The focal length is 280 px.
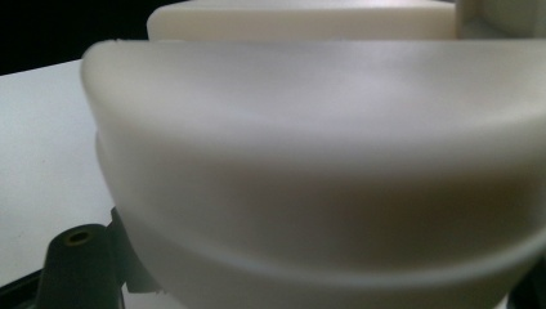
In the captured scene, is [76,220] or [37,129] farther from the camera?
[37,129]

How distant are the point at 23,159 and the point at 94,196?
3.16 inches

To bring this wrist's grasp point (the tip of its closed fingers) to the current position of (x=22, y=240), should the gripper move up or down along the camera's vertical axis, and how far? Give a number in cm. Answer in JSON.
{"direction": "down", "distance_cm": 3.9}

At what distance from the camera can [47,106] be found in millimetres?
266

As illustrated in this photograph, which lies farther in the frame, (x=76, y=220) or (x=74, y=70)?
(x=74, y=70)

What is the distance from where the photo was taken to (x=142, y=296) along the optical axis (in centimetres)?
12.4

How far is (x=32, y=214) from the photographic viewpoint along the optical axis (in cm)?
16.0

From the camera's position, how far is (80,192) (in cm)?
17.5

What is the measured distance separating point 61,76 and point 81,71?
0.025m

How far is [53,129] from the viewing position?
0.234 metres

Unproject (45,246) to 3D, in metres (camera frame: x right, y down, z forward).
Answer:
(-0.117, 0.048, 0.143)

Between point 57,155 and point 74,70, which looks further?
point 74,70

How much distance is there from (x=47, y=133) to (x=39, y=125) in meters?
0.019

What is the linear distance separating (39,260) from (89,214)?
0.031 metres

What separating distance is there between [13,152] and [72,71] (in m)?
0.173

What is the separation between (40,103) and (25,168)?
11.1cm

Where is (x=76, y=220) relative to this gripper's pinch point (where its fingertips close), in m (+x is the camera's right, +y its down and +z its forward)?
(-0.120, 0.031, 0.045)

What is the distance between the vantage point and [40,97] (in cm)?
28.1

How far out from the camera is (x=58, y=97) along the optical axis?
0.923 feet

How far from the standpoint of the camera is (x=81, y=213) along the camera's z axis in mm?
162

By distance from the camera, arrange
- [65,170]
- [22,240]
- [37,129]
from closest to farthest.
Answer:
1. [22,240]
2. [65,170]
3. [37,129]

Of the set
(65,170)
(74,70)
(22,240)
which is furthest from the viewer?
(74,70)

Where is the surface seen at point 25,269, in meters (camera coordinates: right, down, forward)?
(-0.119, 0.055, 0.133)

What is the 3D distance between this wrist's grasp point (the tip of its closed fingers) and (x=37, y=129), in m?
0.241

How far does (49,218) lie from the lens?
158mm

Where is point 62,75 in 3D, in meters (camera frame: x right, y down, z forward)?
(-0.249, -0.093, 0.329)
